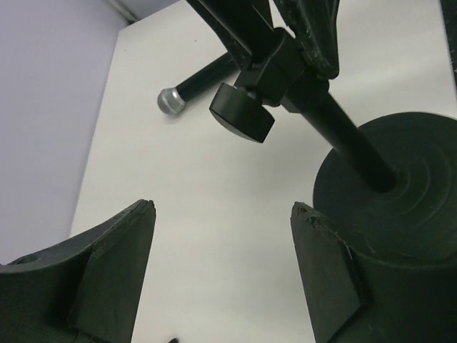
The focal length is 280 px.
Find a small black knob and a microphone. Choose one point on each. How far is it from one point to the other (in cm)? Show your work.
Small black knob: at (237, 110), depth ≈ 10.2 cm
Microphone: at (172, 99), depth ≈ 51.0 cm
Offset across the image ≈ 15.3 cm
Depth offset = 51.0 - 10.2 = 40.8 cm
Total distance = √(offset across the image² + depth offset²) = √(15.3² + 40.8²) = 43.6 cm
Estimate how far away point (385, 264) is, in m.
0.07
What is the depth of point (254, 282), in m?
0.38
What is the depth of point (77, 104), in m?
0.67
